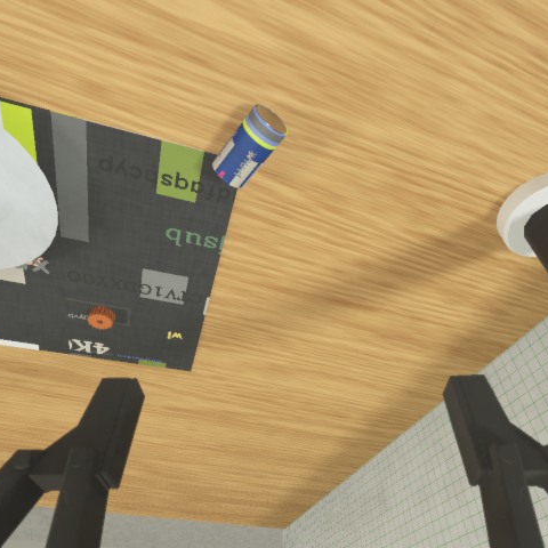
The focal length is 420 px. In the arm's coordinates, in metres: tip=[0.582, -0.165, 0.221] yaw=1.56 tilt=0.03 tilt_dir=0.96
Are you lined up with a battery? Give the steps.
Battery: at (249, 146)
Going straight down, the gripper lands at: (283, 84)
Gap right in the image ≈ -0.028 m
Gap up in the image ≈ -0.034 m
Image right, in the arm's axes = (cos(yaw), sin(yaw)) = (cos(1.56), sin(1.56)) = (0.011, 1.000)
Image up, in the arm's axes = (-sin(yaw), cos(yaw)) = (-1.000, 0.011)
Move = gap right × image right + gap up × image up = -0.028 × (0.011, 1.000) + (-0.034) × (-1.000, 0.011) = (0.034, -0.028) m
Goal = tip + move = (0.582, -0.165) + (0.034, -0.028) = (0.616, -0.193) m
Length of the move = √(0.034² + (-0.028)²) = 0.044 m
Lined up (within 0.02 m)? 0.044 ≥ 0.02, so no
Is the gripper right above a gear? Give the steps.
Gear: at (101, 317)
Going straight down, the gripper lands at: (283, 84)
Gap right in the image ≈ -0.217 m
Gap up in the image ≈ -0.254 m
Image right, in the arm's axes = (cos(yaw), sin(yaw)) = (cos(1.56), sin(1.56)) = (0.011, 1.000)
Image up, in the arm's axes = (-sin(yaw), cos(yaw)) = (-1.000, 0.011)
Move = gap right × image right + gap up × image up = -0.217 × (0.011, 1.000) + (-0.254) × (-1.000, 0.011) = (0.252, -0.220) m
Goal = tip + move = (0.582, -0.165) + (0.252, -0.220) = (0.834, -0.385) m
Length of the move = √(0.252² + (-0.220)²) = 0.335 m
Lined up (within 0.02 m)? 0.335 ≥ 0.02, so no
